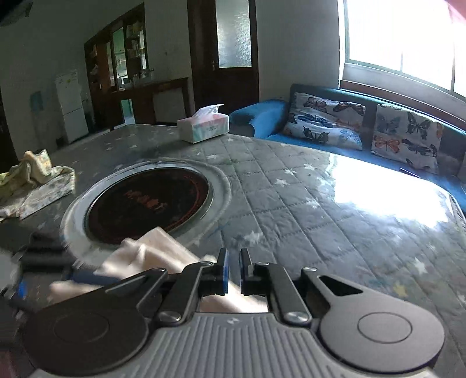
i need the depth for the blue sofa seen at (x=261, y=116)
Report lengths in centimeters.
The camera is 133.6 centimeters from the blue sofa seen at (x=261, y=116).

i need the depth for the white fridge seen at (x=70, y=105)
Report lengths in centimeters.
The camera is 292.9 centimeters from the white fridge seen at (x=70, y=105).

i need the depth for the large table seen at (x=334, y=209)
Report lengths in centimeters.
The camera is 30.2 centimeters from the large table seen at (x=334, y=209).

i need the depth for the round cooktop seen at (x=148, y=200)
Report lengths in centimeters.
The camera is 35.2 centimeters from the round cooktop seen at (x=148, y=200).

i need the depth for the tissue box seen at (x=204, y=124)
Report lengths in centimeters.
The camera is 52.9 centimeters from the tissue box seen at (x=204, y=124).

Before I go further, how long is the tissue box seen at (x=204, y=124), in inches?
around 5.6 inches

